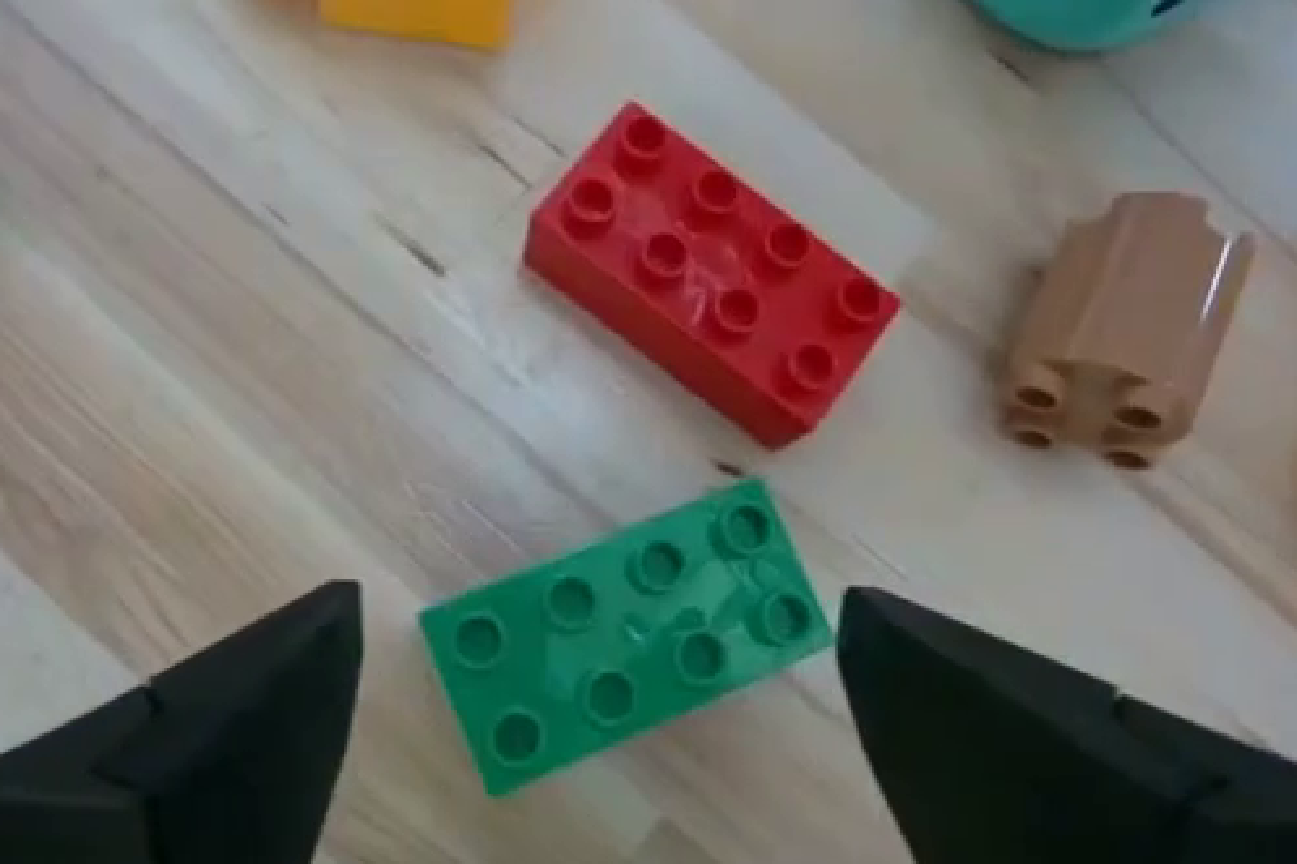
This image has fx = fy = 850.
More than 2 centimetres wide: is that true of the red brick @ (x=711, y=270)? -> Yes.
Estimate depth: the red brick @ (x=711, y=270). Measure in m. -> About 0.155 metres.
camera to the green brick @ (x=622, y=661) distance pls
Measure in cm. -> About 13.6 centimetres.
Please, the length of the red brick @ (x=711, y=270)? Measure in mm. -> About 63 millimetres.
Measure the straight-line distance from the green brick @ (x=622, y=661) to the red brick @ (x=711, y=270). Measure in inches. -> About 2.8 inches.
